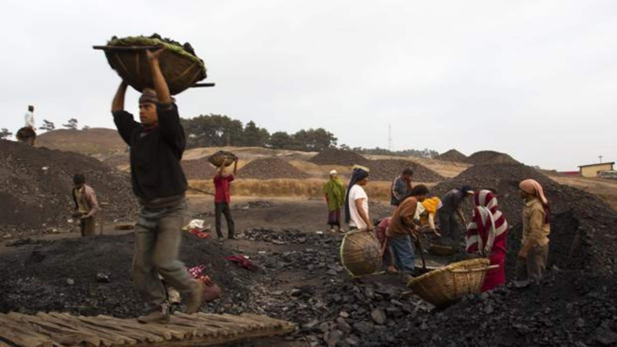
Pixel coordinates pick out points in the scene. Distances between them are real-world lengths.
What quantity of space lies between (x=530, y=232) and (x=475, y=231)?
72 centimetres

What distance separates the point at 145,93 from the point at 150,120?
0.75 feet

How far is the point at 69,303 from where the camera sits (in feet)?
21.1

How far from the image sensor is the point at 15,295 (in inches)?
255

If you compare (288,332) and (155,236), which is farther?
(288,332)

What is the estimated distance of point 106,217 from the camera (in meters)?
19.3

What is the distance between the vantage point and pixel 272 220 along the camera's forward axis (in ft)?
61.2

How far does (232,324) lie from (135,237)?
129 cm

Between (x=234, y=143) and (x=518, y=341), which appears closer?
(x=518, y=341)

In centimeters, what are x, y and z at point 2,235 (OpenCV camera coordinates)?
(-921, 186, 1545)

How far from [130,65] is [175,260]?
1645 millimetres

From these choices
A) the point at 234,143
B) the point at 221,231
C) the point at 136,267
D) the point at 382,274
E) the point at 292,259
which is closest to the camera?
the point at 136,267

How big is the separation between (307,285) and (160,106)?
5.21m

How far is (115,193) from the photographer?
21.5 m

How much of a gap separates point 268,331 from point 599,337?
119 inches

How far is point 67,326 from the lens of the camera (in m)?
4.13

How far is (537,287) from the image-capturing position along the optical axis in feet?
17.8

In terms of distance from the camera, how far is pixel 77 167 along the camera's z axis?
2219 cm

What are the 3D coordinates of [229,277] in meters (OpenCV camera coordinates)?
(-1.26, 1.67, 8.23)

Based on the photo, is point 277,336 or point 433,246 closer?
point 277,336

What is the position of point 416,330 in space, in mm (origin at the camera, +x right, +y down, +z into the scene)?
(1109, 1610, 5285)

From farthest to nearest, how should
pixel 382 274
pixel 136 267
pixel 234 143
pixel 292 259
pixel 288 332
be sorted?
pixel 234 143, pixel 292 259, pixel 382 274, pixel 288 332, pixel 136 267

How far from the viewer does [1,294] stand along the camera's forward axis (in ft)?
21.3
